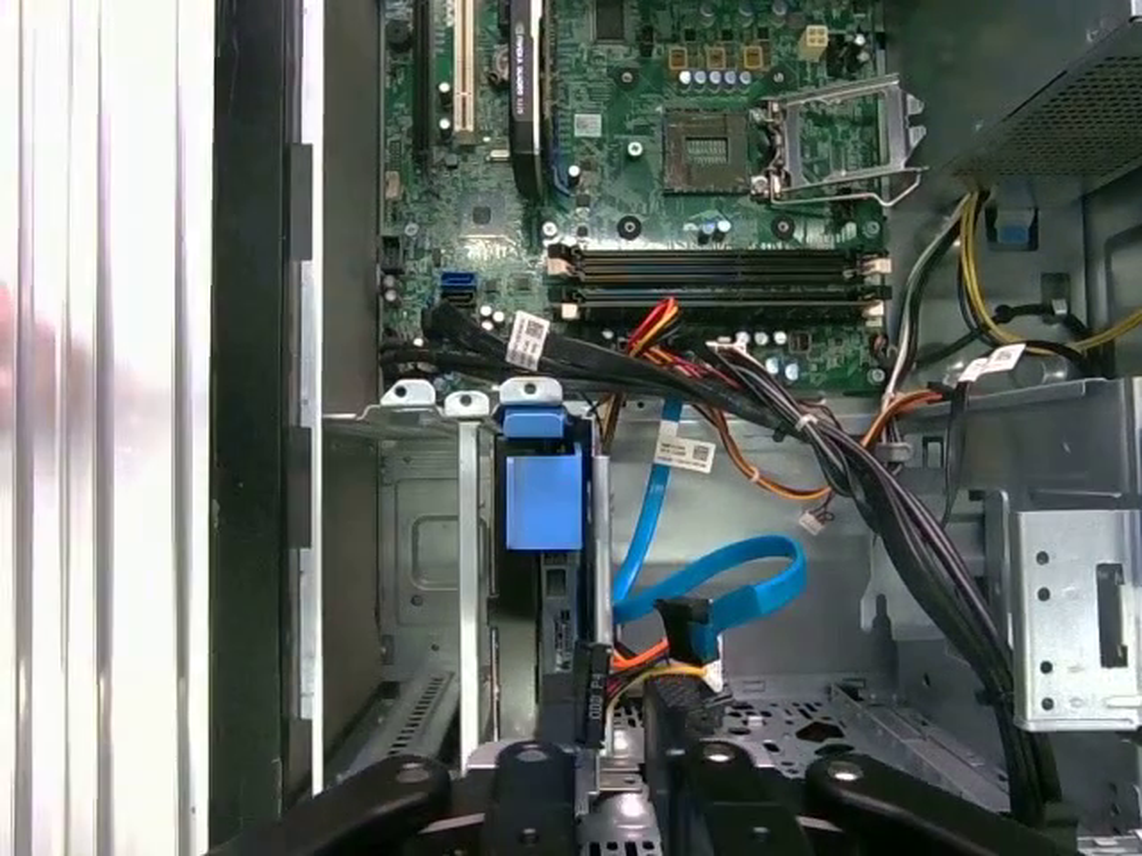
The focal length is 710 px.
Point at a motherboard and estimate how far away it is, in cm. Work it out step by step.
Position in the image: (580, 152)
Endpoints: (382, 197), (873, 197)
Size in the image = 873 - 382 = 491 px
True size ≈ 23.4 cm
Distance from the camera = focal length · true size / size in the image = 710 · 23.4 / 491 = 33.8 cm
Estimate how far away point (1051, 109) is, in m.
0.260
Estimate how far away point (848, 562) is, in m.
0.357
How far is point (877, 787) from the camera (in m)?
0.103
